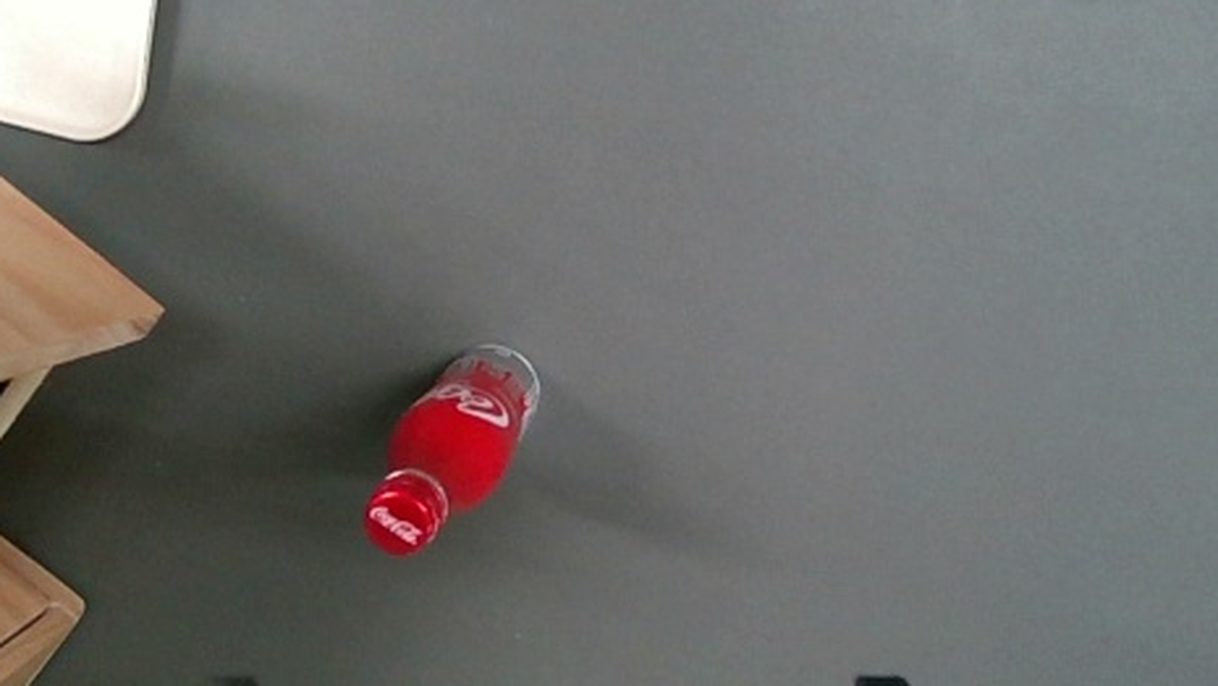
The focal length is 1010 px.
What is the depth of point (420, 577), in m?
0.593
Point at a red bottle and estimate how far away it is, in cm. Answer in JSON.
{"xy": [454, 441], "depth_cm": 43.0}
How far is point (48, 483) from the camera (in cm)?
59.3
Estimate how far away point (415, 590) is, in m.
0.596
